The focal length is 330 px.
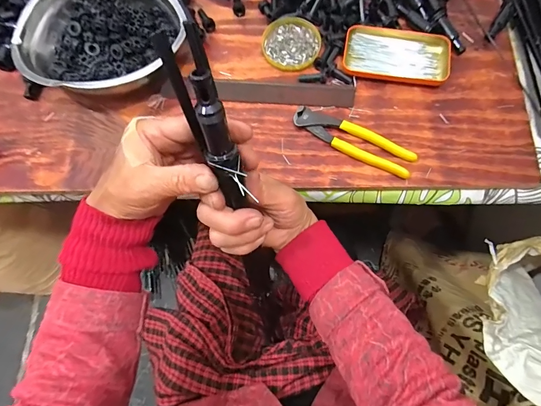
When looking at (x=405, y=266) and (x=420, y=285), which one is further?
(x=405, y=266)

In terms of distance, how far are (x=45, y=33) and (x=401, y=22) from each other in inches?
20.13

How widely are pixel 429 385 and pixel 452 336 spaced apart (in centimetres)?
42.4

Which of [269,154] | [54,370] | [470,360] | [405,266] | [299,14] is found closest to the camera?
[54,370]

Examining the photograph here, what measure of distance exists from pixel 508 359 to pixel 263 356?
0.322 meters

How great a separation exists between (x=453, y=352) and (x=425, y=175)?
1.299 ft

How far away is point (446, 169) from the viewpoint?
0.408m

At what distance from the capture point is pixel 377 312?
30.6 cm

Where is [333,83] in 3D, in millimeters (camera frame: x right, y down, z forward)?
(89, -167, 453)

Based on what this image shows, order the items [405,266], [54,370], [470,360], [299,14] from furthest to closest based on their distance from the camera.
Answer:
[405,266], [470,360], [299,14], [54,370]

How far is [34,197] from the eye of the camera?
495 millimetres

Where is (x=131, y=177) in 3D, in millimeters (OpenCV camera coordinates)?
(-102, -19, 256)

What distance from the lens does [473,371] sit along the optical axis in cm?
54.5

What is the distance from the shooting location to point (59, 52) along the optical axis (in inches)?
19.22

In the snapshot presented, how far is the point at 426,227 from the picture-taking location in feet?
3.530

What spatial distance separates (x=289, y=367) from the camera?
0.455 metres

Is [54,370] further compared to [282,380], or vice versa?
[282,380]

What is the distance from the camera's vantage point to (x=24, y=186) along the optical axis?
459mm

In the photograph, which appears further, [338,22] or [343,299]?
[338,22]

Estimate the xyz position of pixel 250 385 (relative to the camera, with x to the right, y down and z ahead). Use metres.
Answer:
(-0.025, 0.243, 0.443)

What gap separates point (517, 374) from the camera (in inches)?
14.28

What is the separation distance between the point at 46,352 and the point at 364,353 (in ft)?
0.885

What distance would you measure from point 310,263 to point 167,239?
36.38 inches
